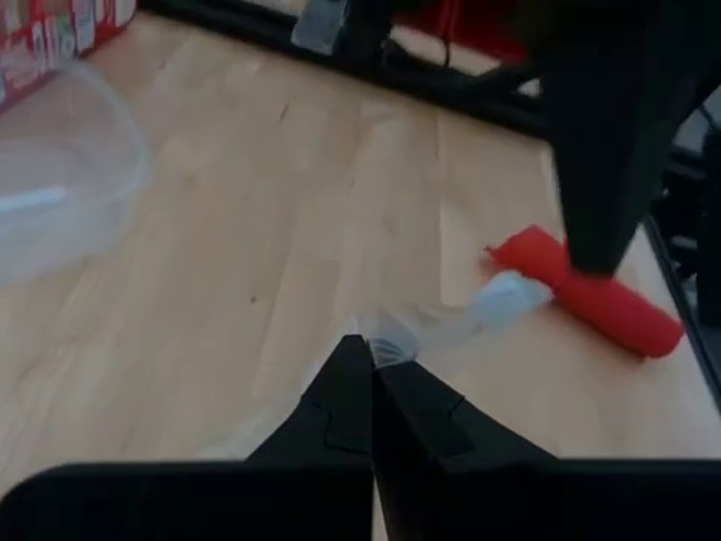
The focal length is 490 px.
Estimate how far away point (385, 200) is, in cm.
45.2
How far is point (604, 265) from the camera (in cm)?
12.3
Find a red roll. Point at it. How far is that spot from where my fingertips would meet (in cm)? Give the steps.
Where the fingertips would meet: pixel (371, 360), depth ≈ 11.0 cm
Red roll: pixel (598, 299), depth ≈ 39.8 cm
Forward = object depth - fingertip depth = 39.8 - 11.0 = 28.8 cm
Right of the fingertips ≈ 21.4 cm
Down from the fingertips ≈ 0.1 cm
Distance = √(forward² + right² + down²) = √(28.8² + 21.4² + 0.1²) = 35.9 cm
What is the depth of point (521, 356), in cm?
37.8
